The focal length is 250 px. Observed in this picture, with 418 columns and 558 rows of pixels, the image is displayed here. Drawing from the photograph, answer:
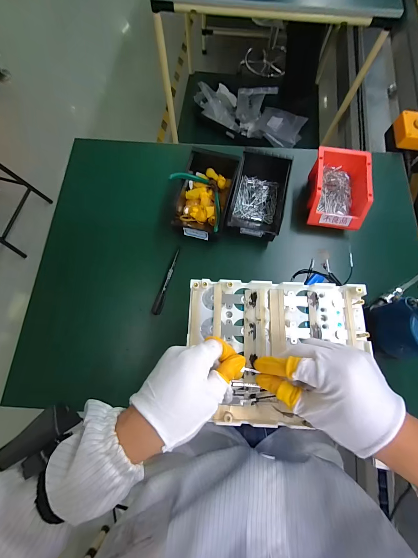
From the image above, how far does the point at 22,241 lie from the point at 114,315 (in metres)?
1.165

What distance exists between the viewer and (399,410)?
22.3 centimetres

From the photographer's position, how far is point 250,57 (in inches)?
73.25

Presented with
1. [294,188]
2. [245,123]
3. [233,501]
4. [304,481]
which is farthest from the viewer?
[245,123]

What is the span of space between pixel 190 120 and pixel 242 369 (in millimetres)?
1823

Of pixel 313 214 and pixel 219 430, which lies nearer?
pixel 219 430

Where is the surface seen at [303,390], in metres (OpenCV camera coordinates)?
(0.097, 0.114, 0.253)

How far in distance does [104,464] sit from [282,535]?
21.5 cm

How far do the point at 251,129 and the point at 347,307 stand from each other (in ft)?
4.853

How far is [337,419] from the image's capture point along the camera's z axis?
0.733ft

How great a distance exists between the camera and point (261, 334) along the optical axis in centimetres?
32.3

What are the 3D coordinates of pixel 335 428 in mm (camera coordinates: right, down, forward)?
(117, 138, 229)

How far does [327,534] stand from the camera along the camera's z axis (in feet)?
0.877

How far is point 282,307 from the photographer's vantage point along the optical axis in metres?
0.336

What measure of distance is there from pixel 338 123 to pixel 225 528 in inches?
62.67

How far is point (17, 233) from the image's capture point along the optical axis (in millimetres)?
1341

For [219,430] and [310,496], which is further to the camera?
[219,430]

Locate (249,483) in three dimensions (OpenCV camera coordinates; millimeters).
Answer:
(48, 242, 294)

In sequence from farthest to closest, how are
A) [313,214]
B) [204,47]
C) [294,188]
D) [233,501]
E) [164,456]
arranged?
[204,47] → [294,188] → [313,214] → [164,456] → [233,501]

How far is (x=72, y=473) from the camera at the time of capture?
0.662ft

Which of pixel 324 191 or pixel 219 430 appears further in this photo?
pixel 324 191

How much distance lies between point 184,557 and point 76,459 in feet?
0.524

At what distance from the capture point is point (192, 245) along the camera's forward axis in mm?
532
